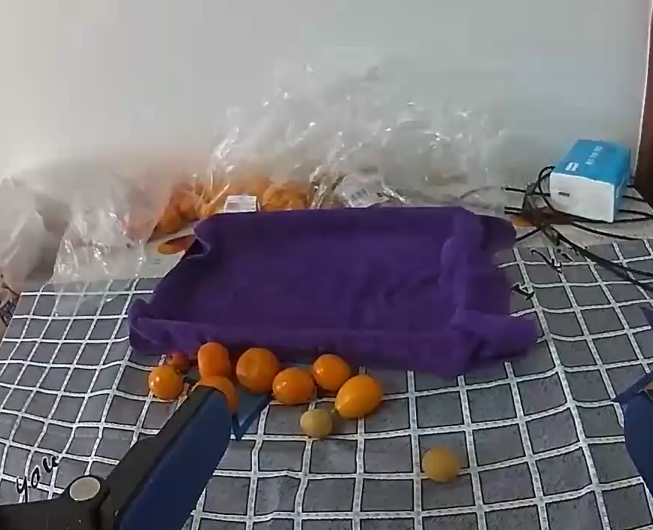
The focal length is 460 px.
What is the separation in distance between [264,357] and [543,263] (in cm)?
30.8

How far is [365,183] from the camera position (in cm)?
59.5

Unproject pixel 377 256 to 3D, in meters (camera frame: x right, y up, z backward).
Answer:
(0.058, 0.009, -0.525)

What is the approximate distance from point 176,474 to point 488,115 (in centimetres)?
57.4

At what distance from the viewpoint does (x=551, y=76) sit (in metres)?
0.581

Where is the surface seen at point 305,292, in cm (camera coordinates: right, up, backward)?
(-2.2, -3.0, -49.8)

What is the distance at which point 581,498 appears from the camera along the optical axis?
0.826ft

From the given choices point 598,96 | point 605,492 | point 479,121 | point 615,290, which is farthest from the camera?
point 598,96

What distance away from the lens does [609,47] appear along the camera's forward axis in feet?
1.760

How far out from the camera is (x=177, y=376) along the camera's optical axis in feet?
1.354

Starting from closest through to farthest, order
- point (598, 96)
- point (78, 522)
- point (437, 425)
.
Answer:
point (78, 522)
point (437, 425)
point (598, 96)

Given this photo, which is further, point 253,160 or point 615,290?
point 253,160

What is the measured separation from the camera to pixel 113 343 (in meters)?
0.490

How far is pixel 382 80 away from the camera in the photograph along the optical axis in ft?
2.022

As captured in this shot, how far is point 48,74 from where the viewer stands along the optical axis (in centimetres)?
66.9

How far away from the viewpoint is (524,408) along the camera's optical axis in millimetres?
329

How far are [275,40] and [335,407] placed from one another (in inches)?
19.80

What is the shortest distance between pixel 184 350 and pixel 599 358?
1.296 ft

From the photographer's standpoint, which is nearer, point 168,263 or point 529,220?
point 529,220

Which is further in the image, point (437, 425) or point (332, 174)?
point (332, 174)

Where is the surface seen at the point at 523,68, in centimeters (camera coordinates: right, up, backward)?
(27.3, 28.7, -58.3)

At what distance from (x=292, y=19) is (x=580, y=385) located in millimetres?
580

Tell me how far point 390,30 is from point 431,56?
6.9 centimetres
